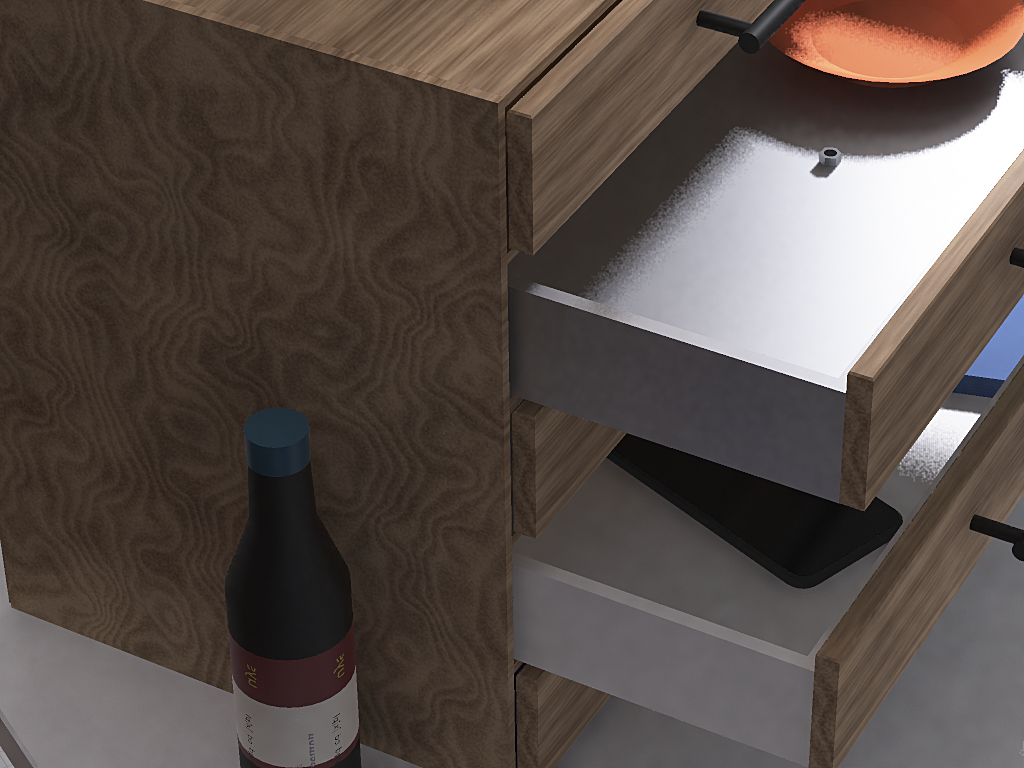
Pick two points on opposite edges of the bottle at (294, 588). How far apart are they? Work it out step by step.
True span ~ 5.9 cm
Edge pixels: (225, 593), (350, 585)
Span in the image = sqrt((350 - 225)**2 + (593 - 585)**2) = 125 px
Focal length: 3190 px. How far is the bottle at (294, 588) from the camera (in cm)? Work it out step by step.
Depth = focal length * true span / span in the image = 3190 * 5.9 / 125 = 150.6 cm
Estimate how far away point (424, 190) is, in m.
1.389
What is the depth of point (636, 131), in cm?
145.1
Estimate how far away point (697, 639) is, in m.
1.473
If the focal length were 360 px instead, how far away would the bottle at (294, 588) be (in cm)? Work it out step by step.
Depth = focal length * true span / span in the image = 360 * 5.9 / 125 = 17.0 cm
